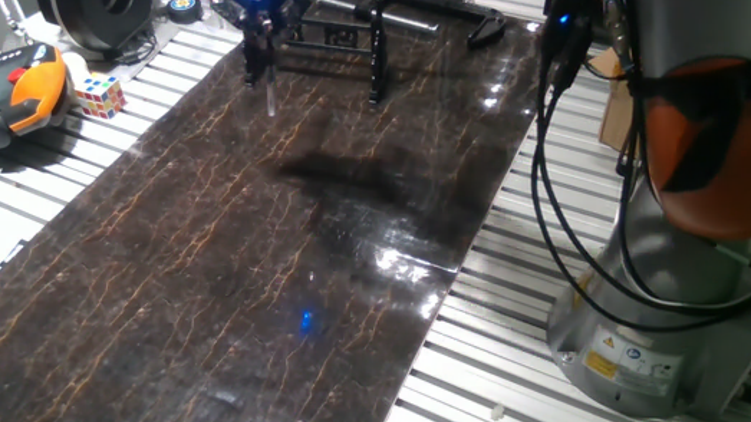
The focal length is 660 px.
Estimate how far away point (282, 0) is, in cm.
84.2
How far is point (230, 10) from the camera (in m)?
0.865
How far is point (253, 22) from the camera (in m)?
0.872
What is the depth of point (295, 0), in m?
0.851
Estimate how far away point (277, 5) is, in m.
0.849
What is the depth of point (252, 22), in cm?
87.2
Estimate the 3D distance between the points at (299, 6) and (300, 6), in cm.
0.2
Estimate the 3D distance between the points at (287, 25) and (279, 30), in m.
0.017
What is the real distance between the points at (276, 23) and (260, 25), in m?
0.031
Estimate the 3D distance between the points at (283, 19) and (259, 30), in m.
0.039
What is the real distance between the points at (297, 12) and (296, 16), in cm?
0.8
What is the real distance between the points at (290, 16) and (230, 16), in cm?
7.9
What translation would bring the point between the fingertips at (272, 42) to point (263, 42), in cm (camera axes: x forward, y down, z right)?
-1.6, 0.5, -1.0
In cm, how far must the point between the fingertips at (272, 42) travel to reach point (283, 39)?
2.4
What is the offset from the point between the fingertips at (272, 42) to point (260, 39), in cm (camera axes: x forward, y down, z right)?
-2.3, 0.3, -1.3
